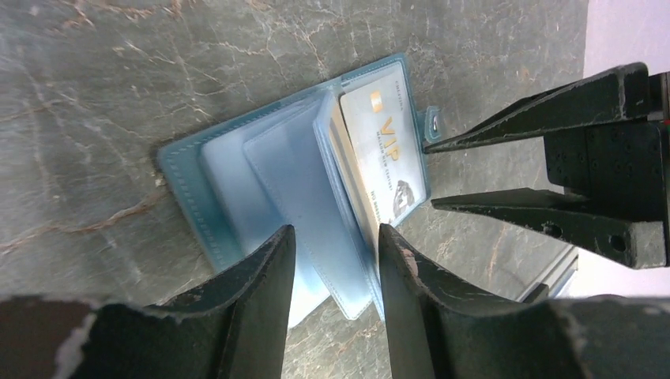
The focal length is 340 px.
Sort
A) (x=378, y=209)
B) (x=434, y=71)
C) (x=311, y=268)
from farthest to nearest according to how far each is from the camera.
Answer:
1. (x=434, y=71)
2. (x=378, y=209)
3. (x=311, y=268)

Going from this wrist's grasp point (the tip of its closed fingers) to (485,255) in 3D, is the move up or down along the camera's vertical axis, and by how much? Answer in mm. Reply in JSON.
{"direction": "down", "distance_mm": 46}

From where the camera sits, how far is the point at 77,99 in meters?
0.11

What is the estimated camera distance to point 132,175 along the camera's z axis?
0.12 metres

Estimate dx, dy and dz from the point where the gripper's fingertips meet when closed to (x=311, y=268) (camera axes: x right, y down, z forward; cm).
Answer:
(-1.3, 2.2, 2.7)

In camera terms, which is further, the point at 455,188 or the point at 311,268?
the point at 455,188

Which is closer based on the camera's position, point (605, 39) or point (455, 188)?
point (455, 188)

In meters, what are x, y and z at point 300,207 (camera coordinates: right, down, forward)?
(-0.018, 0.008, 0.156)

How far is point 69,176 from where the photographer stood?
0.11 meters

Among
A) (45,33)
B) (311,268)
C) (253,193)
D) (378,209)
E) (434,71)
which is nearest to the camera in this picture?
(45,33)

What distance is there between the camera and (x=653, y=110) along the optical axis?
13.6cm

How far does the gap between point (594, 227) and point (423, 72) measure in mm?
142

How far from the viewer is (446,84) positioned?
10.30 inches

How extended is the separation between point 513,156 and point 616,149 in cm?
21.8

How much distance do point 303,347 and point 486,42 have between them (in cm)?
28.5

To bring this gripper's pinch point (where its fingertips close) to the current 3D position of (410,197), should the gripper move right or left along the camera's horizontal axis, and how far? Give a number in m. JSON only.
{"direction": "right", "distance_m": 0.049}

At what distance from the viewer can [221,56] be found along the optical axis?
0.14 meters

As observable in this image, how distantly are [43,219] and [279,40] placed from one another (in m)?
0.12

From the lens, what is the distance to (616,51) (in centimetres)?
52.7

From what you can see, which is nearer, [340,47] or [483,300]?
[483,300]

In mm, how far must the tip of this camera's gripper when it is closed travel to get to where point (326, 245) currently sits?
16

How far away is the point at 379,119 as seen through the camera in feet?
0.66

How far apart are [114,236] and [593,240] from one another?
204 mm

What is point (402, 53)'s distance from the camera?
220 mm

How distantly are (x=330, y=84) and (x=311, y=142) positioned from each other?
2.01 inches

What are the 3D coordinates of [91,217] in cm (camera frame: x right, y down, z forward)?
(-8.5, 0.9, 11.6)

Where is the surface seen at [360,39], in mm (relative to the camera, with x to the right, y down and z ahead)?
(12, -86, 194)
